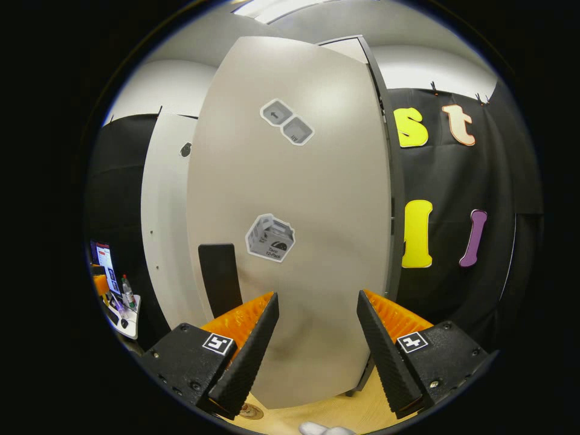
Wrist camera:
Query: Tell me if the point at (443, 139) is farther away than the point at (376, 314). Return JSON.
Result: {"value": true}
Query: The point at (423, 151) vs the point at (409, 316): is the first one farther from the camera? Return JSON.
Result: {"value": true}
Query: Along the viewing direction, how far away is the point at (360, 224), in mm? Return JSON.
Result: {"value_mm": 234}
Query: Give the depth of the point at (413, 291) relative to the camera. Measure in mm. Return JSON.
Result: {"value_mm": 616}
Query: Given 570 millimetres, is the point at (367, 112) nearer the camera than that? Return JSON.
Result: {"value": true}
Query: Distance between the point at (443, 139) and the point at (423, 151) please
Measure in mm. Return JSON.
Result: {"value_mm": 155}
